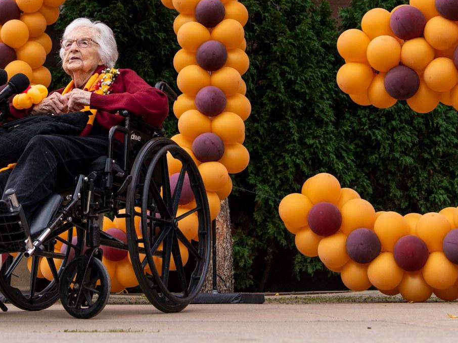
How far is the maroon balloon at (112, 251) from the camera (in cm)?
384.4
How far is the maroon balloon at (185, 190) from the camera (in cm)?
360.7
